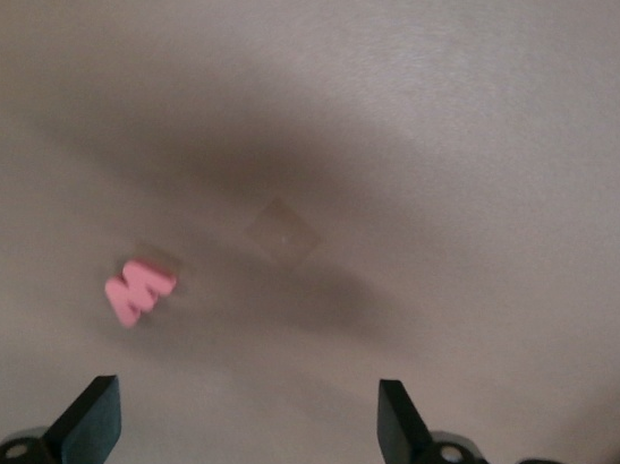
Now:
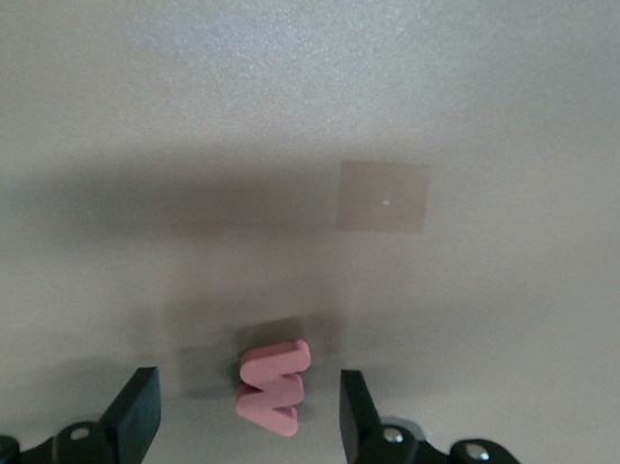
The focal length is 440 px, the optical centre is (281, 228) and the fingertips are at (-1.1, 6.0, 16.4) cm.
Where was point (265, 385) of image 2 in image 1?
[132, 285]
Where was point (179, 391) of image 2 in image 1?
[86, 251]
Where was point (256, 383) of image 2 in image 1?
[128, 280]
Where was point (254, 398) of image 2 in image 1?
[120, 288]
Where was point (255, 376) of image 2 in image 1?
[130, 275]
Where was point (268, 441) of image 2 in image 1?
[109, 320]
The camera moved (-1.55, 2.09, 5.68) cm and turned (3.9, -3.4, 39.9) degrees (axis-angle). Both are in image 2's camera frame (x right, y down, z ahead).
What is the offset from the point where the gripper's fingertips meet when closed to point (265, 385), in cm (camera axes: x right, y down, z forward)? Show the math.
In image 1: (132, 285)
Lens distortion: small
Without the rotation = (132, 285) rotated by (-3.9, 3.4, -39.9) degrees = (237, 387)
Disparity in x = 237 - 265 = -28 px
Pixels from centre = 237 - 281 = -44 px
Depth = (focal length · move right - pixels from centre · move ahead) / disparity = (440 · (-1.55) - (-44) · 5.68) / (-28) = (-682 - (-249.92)) / (-28) = -432.08 / (-28) = 15.4 cm
Right of the camera = (x - centre x) · depth / focal length = (265 - 281) · 15.4 / 440 = -0.6 cm
Down from the camera = (y - centre y) · depth / focal length = (385 - 228) · 15.4 / 440 = 5.5 cm
From the fingertips = (right, down, depth) - fingertips = (-0.6, 5.5, 15.4) - (-1.1, 6.0, 16.4) = (0.5, -0.5, -1.0) cm
Between the fingers? yes
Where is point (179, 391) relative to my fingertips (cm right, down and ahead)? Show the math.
In image 1: (86, 251)
Lens distortion: small
Without the rotation = (86, 251) rotated by (-3.9, 3.4, -39.9) degrees = (181, 389)
Disparity in x = 181 - 179 = 2 px, too small to triangulate
Depth ≈ 16.5 cm
Right of the camera = (x - centre x) · depth / focal length = (179 - 281) · 16.5 / 440 = -3.8 cm
Down from the camera = (y - centre y) · depth / focal length = (391 - 228) · 16.5 / 440 = 6.1 cm
From the fingertips = (right, down, depth) - fingertips = (-3.8, 6.1, 16.5) - (-1.1, 6.0, 16.4) = (-2.7, 0.1, 0.1) cm
Between the fingers? maybe
